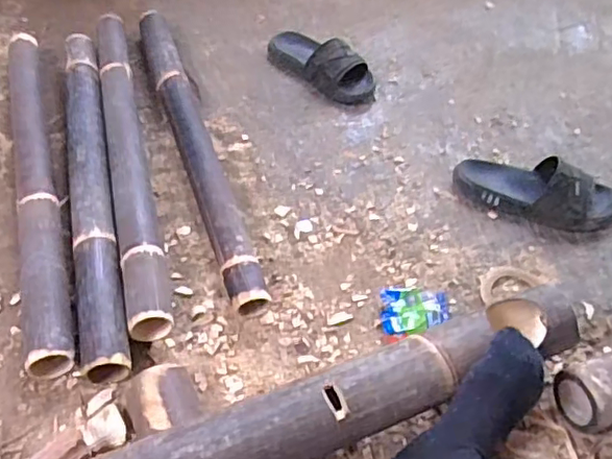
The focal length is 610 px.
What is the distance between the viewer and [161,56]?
1.131 metres

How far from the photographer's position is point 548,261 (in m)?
0.924

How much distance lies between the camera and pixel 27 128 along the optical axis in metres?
0.957

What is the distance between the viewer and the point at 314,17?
4.208 feet

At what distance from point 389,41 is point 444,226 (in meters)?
0.478

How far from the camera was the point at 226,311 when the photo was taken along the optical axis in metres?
0.841

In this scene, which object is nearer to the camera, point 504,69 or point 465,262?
point 465,262

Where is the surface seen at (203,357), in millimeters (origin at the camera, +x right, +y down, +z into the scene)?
(-133, 166, 796)

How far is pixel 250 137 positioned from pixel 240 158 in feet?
0.176

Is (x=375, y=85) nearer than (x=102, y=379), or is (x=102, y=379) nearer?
(x=102, y=379)

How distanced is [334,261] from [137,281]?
28.6cm

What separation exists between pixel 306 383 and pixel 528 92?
789 mm

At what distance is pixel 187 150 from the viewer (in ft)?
3.200

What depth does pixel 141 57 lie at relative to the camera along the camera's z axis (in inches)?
45.78

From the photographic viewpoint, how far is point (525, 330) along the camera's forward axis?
77.6 cm

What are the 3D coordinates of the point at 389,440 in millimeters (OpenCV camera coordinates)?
(100, 253, 737)

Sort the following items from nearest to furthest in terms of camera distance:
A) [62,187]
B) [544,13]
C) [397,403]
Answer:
[397,403] < [62,187] < [544,13]

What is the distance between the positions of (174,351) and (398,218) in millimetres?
402

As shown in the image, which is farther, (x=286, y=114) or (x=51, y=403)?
(x=286, y=114)

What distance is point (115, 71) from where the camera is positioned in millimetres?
1079

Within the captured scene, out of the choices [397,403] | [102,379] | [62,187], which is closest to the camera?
[397,403]

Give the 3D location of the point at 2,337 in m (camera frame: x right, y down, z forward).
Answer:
(-0.397, 0.141, 0.794)

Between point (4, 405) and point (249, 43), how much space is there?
81.8cm
